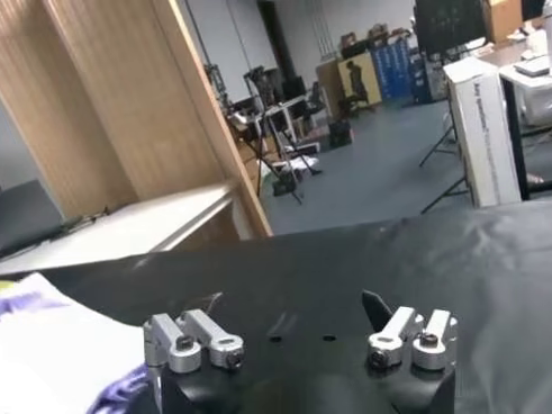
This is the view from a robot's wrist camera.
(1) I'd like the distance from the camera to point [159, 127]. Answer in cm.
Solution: 171.0 cm
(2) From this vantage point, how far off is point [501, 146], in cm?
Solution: 108.1 cm
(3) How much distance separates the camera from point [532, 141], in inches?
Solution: 111.1 in
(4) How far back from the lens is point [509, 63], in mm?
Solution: 1516 mm
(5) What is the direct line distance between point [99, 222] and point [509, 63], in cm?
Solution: 182.5 cm
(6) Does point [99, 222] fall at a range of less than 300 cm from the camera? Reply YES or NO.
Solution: YES
